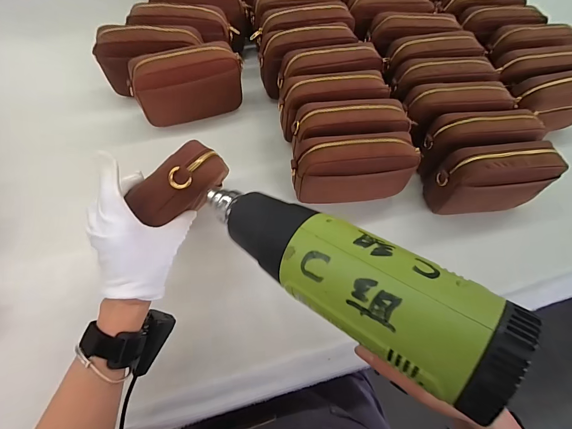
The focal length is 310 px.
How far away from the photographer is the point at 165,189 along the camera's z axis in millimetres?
345

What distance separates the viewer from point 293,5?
1.979ft

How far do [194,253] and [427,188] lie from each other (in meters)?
0.405

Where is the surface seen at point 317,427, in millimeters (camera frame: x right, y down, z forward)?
(43, 294, 429)

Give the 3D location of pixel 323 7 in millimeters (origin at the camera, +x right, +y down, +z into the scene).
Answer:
(74, -403, 603)

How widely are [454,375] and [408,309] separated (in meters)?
0.038

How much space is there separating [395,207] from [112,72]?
583 mm

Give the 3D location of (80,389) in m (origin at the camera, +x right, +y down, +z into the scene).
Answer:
(-0.206, 0.175, 0.310)

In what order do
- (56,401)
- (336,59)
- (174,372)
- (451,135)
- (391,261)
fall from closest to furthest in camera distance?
(391,261) < (56,401) < (174,372) < (451,135) < (336,59)

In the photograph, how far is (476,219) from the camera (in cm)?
54.5

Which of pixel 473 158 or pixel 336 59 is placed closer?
pixel 473 158

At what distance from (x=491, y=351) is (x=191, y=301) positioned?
1.231ft

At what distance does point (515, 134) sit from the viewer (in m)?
0.477

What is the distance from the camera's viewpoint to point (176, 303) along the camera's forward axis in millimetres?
436

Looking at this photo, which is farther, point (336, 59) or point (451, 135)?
point (336, 59)

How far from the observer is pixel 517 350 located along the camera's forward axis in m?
0.154

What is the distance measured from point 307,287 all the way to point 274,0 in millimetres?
616

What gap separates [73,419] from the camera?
0.299 metres

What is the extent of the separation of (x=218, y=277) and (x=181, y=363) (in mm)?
122

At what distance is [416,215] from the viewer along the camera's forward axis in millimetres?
561

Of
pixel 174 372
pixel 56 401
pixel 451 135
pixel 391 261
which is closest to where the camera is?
pixel 391 261

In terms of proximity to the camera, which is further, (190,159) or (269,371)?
(269,371)

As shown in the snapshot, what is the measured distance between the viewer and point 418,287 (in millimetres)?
183
